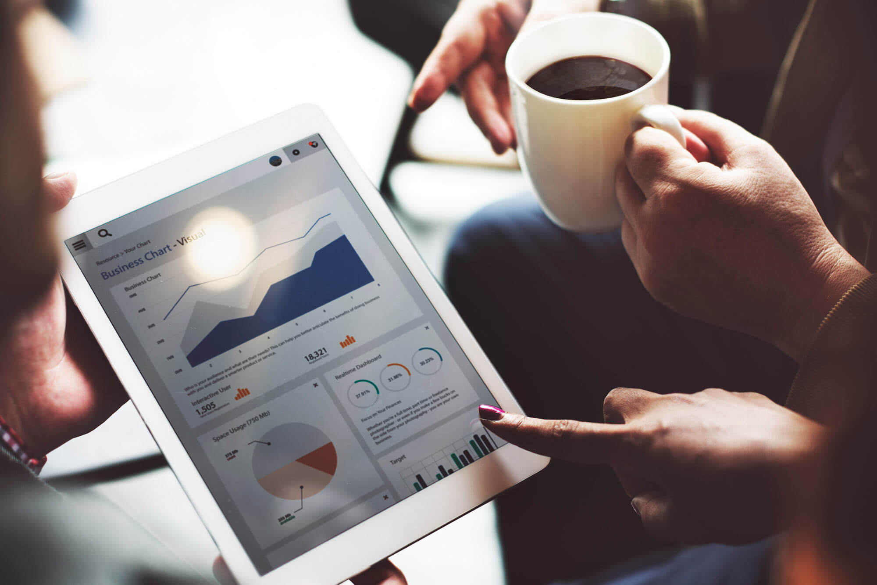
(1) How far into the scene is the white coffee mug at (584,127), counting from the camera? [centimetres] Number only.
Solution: 35.1
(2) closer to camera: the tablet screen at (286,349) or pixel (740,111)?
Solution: tablet screen at (286,349)
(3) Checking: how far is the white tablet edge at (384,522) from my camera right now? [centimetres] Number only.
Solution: 35.6
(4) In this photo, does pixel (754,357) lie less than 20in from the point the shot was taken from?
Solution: Yes.
